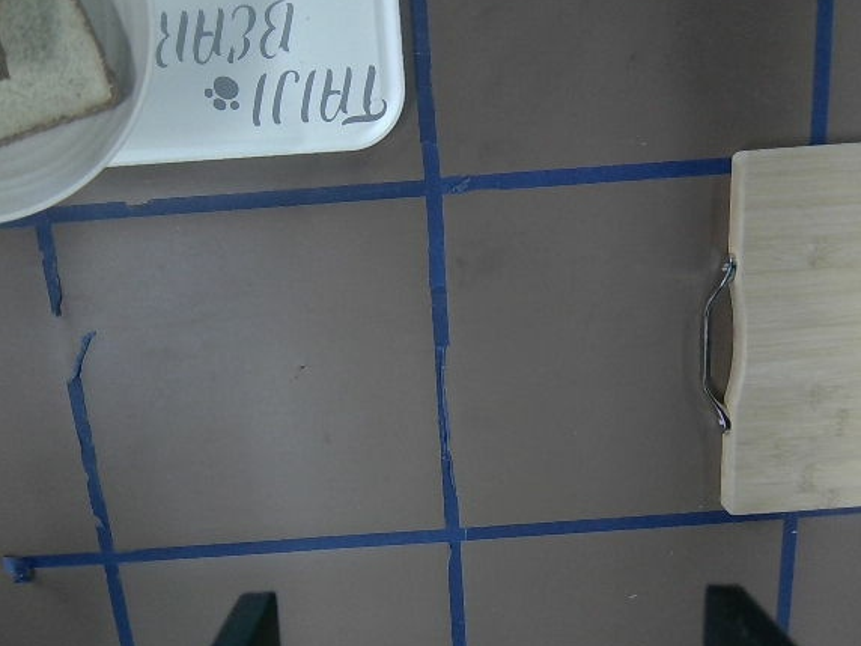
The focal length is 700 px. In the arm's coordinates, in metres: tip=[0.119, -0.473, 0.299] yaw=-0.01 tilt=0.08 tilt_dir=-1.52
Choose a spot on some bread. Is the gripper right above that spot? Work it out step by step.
Bread: pixel (62, 80)
Spot straight below the gripper: (451, 352)
Error right in the image ≈ -0.180 m
Error up in the image ≈ 0.154 m
Image right, in the arm's axes = (cos(yaw), sin(yaw)) = (cos(-0.01), sin(-0.01)) = (1.000, -0.010)
Image up, in the arm's axes = (-sin(yaw), cos(yaw)) = (0.010, 1.000)
Move = error right × image right + error up × image up = -0.180 × (1.000, -0.010) + 0.154 × (0.010, 1.000) = (-0.178, 0.156) m
Goal = tip + move = (0.119, -0.473) + (-0.178, 0.156) = (-0.059, -0.317) m
Distance to move = √((-0.178)² + 0.156²) = 0.237 m
Lined up (within 0.02 m)? 0.237 ≥ 0.02, so no
